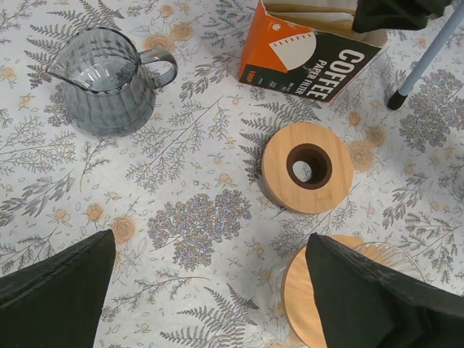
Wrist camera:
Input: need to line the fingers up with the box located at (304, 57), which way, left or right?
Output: Right, judging by the image.
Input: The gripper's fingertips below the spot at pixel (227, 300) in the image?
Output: No.
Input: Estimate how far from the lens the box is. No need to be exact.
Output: Looks like 411 millimeters.
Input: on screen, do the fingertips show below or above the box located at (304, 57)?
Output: In the picture, the fingertips are below the box located at (304, 57).
